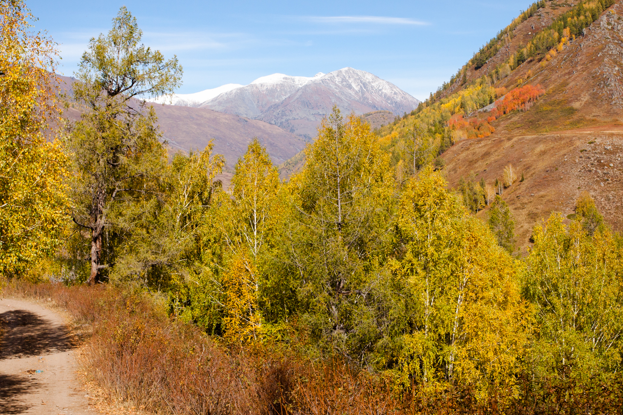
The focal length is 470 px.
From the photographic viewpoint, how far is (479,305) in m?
24.2

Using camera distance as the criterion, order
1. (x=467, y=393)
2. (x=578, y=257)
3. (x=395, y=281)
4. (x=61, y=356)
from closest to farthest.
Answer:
(x=467, y=393) → (x=61, y=356) → (x=395, y=281) → (x=578, y=257)

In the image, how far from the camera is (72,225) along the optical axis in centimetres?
2967

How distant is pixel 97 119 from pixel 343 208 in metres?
16.2

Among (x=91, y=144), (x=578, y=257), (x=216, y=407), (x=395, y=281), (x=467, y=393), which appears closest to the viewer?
(x=467, y=393)

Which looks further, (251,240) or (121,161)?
(121,161)

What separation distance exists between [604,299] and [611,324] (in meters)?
2.09

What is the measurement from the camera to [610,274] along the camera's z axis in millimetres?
38363

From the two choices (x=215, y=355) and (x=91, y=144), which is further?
(x=91, y=144)

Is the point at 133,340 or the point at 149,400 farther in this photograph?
the point at 133,340

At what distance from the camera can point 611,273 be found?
126 ft

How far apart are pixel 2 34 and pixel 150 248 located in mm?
12294

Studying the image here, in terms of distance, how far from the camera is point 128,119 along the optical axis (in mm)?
28690

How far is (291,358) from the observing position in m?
10.5

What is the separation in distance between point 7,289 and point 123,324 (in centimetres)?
2923

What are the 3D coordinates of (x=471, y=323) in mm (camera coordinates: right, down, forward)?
(8168, 5945, 23782)

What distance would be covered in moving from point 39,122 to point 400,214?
18.0 meters

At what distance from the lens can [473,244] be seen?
1020 inches

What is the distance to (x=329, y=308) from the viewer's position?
18692 mm

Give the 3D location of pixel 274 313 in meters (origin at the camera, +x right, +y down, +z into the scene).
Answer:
(-1.81, 5.26, 23.40)

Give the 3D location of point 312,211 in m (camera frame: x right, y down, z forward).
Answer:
(0.06, 0.15, 20.60)

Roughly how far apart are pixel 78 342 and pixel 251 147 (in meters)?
14.4

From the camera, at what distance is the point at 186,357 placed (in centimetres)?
1250
